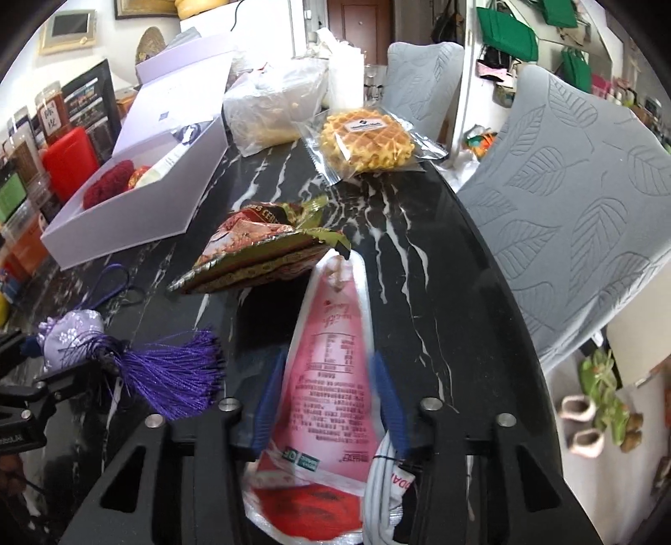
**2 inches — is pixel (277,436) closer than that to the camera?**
No

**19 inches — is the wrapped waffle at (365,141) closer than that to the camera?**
Yes

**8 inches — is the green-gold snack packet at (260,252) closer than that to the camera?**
Yes

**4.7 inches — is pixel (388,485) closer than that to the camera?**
Yes

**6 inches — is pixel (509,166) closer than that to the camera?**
No

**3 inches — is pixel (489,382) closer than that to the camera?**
No

